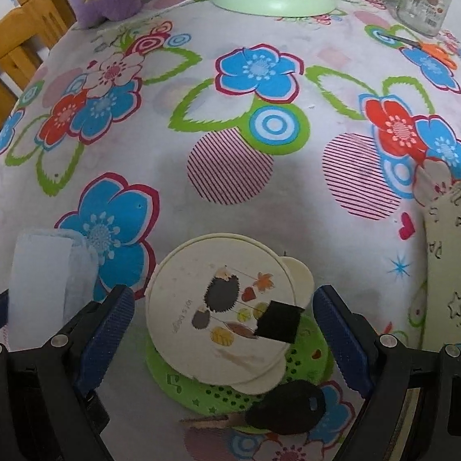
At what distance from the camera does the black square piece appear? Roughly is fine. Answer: 0.11 m
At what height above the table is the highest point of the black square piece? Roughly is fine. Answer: 0.02 m
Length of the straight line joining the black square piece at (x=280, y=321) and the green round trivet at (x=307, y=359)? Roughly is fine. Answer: 0.03 m
